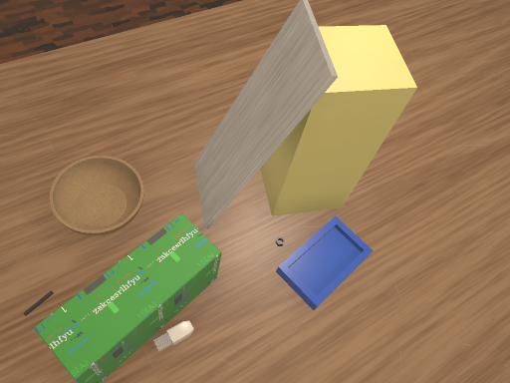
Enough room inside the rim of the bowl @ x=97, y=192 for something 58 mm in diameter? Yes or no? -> Yes.
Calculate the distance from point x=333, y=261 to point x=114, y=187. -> About 274 mm.
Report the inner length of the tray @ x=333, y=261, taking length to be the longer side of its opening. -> About 85 mm.
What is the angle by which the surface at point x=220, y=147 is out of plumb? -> About 20°.
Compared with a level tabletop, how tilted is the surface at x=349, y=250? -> About 1°.
